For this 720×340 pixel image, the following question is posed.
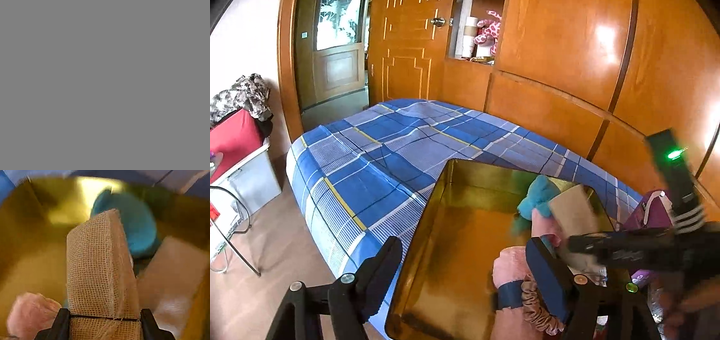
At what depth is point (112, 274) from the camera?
0.108 metres

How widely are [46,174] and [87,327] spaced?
0.307 meters

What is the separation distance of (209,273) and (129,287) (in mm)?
125

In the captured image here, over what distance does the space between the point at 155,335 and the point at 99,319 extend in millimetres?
31

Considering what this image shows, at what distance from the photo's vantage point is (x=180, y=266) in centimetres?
17.7

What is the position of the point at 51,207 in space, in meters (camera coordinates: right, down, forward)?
(-0.079, -0.071, 0.279)

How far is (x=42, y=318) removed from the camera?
157 millimetres

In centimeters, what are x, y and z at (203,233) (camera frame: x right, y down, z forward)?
(11.6, -2.6, 20.8)

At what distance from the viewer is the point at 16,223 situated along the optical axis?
265 millimetres

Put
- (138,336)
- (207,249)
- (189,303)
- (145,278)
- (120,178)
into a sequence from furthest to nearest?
(120,178) > (207,249) > (145,278) > (189,303) > (138,336)

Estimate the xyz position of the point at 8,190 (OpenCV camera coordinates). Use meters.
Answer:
(-0.181, -0.122, 0.322)

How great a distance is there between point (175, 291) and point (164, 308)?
0.022m

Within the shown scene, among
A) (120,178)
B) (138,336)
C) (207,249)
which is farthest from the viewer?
(120,178)

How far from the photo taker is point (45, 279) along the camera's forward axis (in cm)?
22.3

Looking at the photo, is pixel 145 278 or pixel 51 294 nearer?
pixel 145 278

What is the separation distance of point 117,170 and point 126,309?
0.818 feet

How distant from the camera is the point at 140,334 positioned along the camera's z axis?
98 mm

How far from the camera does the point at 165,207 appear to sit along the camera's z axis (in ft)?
0.677

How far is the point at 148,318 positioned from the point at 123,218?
0.096 meters

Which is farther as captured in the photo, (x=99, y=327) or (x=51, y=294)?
(x=51, y=294)

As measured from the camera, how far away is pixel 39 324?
0.503ft

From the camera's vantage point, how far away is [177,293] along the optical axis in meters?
0.158

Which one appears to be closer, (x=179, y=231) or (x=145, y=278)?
(x=145, y=278)
